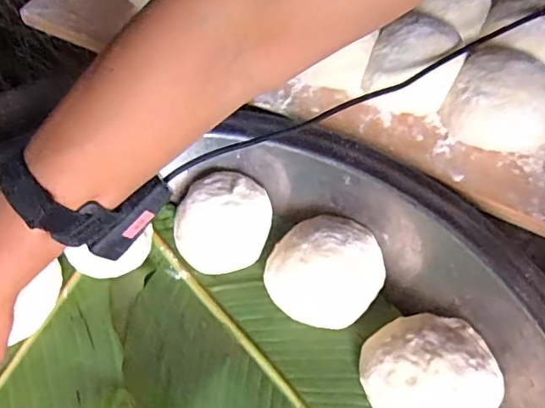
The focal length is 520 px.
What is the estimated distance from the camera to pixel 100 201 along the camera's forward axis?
0.958 feet

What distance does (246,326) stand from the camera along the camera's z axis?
0.442 meters

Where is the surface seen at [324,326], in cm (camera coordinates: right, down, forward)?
(4.3, 10.4, 43.9)

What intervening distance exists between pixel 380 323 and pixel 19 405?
304mm

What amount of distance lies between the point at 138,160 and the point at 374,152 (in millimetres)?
238

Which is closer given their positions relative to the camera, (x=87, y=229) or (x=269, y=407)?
(x=87, y=229)

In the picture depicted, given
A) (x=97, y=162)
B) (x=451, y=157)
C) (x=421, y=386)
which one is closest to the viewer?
(x=97, y=162)

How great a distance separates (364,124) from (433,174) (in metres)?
0.076

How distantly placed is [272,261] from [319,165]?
9.3cm

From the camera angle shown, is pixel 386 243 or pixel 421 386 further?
pixel 386 243

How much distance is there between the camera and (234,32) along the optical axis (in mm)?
241

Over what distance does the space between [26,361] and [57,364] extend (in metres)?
0.028

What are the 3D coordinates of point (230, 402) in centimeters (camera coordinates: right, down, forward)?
(-3.2, 15.2, 39.0)

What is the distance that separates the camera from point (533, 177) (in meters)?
0.459

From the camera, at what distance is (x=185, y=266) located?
18.38 inches

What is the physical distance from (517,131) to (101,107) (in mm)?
344

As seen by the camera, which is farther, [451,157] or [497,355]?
[451,157]

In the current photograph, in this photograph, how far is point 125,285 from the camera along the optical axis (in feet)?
1.511

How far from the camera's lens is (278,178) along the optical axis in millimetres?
481

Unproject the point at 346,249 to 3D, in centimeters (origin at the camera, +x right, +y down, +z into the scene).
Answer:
(6.0, 3.8, 43.5)

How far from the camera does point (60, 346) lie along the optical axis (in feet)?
1.385

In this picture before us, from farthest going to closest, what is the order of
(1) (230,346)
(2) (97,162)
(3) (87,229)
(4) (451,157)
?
(4) (451,157) → (1) (230,346) → (3) (87,229) → (2) (97,162)

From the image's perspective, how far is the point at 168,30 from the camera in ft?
0.796
